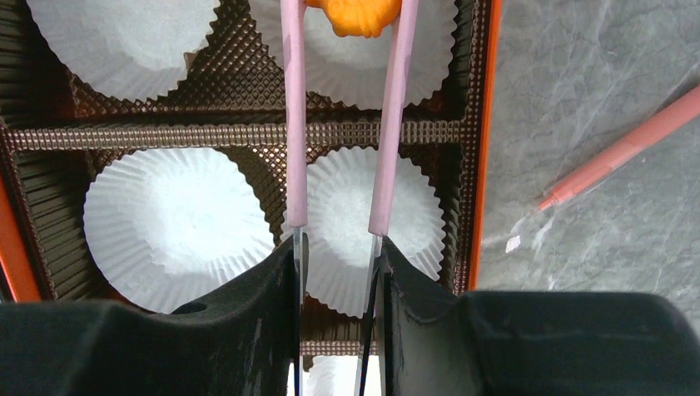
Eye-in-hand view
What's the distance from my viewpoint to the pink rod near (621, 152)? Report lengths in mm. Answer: 181 millimeters
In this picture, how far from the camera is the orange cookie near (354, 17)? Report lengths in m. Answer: 0.116 meters
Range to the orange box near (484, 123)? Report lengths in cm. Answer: 13.6 centimeters
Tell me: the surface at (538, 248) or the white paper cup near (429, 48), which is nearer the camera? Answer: The white paper cup near (429, 48)
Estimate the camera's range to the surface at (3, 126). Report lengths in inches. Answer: 5.8 inches
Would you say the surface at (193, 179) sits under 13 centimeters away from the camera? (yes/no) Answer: No
